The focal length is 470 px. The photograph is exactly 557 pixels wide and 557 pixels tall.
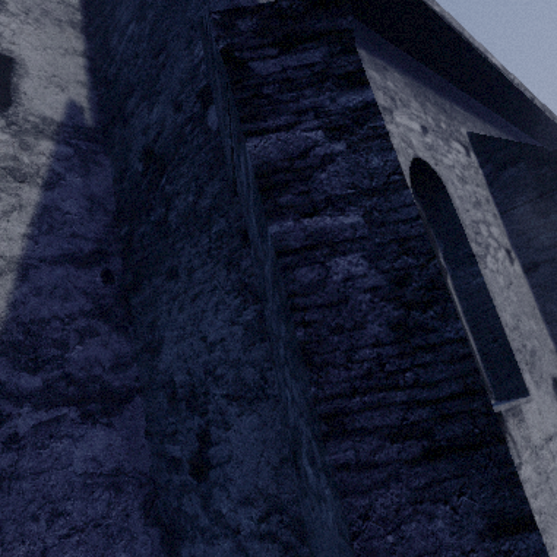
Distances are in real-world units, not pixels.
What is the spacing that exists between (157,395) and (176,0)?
12.2 ft

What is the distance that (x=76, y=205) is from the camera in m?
4.81

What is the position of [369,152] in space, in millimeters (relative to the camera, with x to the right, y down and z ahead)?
(393, -551, 2058)

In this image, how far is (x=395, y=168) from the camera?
203 centimetres

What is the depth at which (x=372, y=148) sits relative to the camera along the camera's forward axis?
2066mm

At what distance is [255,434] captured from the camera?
329 centimetres

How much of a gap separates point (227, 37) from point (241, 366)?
2.17 metres

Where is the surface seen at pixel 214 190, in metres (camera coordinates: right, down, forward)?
(-0.53, -0.71, 3.76)

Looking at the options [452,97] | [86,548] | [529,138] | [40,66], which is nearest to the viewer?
[86,548]

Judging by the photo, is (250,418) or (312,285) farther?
(250,418)

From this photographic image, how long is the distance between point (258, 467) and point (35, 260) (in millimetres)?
2800

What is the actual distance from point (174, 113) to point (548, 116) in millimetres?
7097

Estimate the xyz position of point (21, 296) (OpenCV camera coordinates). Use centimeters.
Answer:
(-231, 16, 410)

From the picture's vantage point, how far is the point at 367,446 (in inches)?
65.3

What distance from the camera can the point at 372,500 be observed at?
1601 millimetres

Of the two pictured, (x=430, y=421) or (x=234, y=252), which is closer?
(x=430, y=421)

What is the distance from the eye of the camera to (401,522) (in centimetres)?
158

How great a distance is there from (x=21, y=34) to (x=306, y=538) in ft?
19.0

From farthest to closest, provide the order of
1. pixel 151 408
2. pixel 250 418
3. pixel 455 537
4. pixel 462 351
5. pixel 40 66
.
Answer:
1. pixel 40 66
2. pixel 151 408
3. pixel 250 418
4. pixel 462 351
5. pixel 455 537

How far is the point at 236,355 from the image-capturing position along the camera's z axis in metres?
3.48

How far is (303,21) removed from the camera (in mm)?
2217

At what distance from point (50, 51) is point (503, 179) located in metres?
5.83

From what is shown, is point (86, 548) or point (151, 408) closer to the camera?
point (86, 548)
